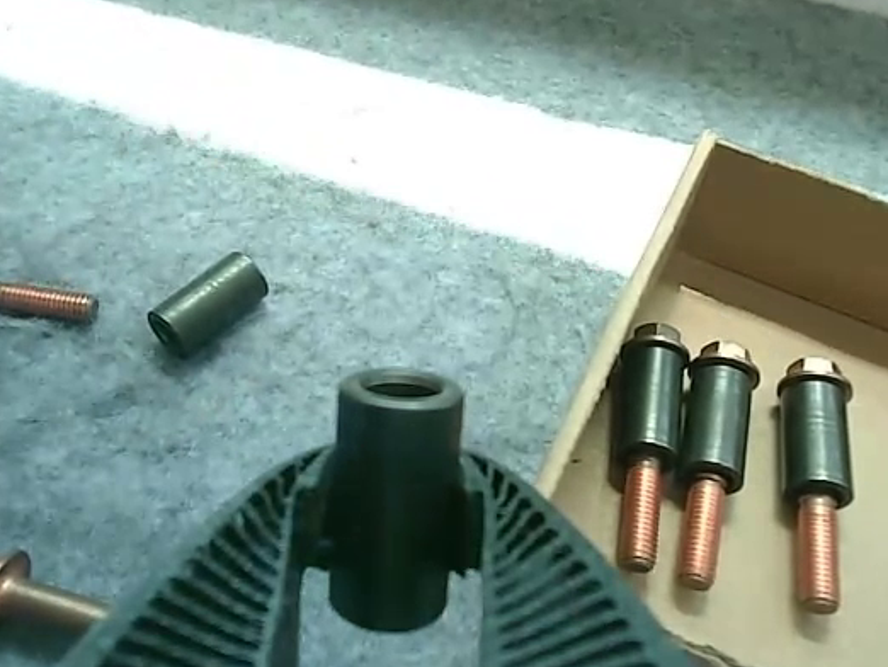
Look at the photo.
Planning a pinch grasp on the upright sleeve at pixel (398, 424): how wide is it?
22 mm.
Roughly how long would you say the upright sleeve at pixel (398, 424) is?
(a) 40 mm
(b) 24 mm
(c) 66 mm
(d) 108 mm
(a) 40 mm
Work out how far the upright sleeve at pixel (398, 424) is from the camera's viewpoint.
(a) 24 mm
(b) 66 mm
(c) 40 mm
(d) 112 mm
(d) 112 mm
